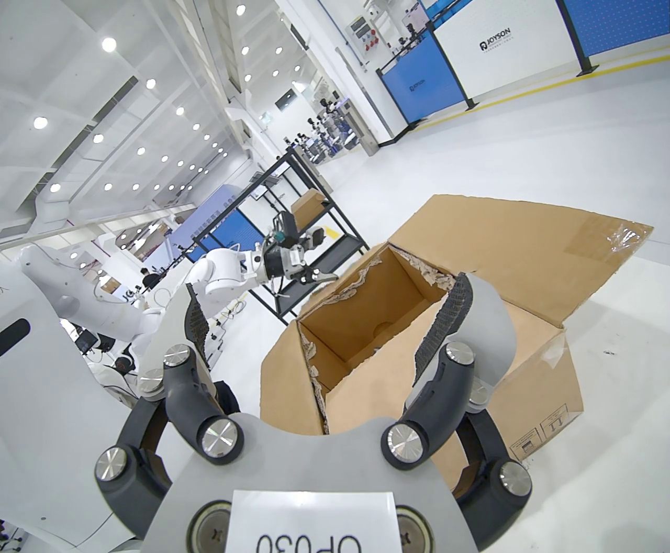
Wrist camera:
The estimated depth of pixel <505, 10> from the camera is 1.99 m.
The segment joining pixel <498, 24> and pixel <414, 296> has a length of 3.29 m.
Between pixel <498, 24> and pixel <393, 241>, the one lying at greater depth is pixel <498, 24>.
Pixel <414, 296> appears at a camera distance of 0.51 m.
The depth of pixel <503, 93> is 2.56 m.
